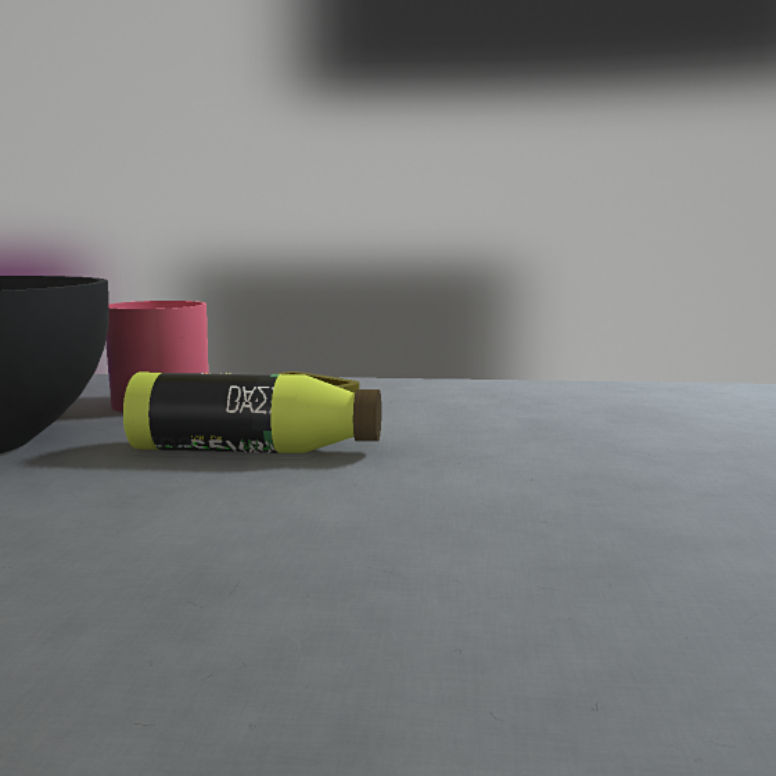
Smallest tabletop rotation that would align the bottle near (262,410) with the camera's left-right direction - 6 degrees
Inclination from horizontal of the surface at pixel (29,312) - 88 degrees
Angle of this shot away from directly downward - 79 degrees
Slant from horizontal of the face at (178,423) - 86 degrees
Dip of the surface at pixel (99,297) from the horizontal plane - 90 degrees
